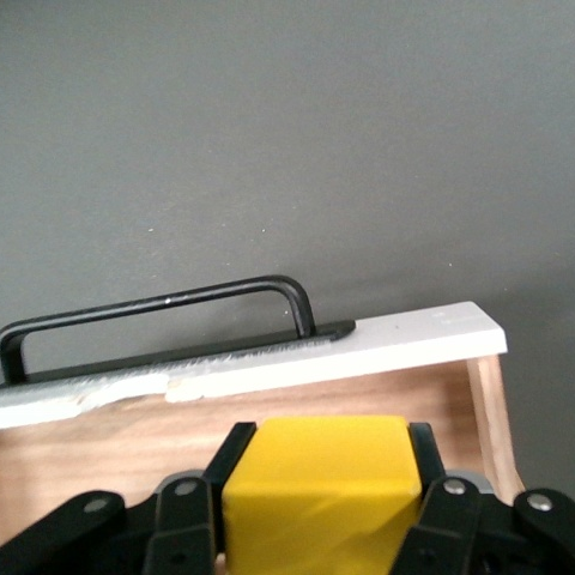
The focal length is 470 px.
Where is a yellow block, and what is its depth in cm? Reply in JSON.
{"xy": [321, 494], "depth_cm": 11.2}
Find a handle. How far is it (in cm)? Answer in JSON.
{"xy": [7, 362], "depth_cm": 23.2}
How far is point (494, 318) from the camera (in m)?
0.36
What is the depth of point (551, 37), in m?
0.34
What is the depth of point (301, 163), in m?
0.36
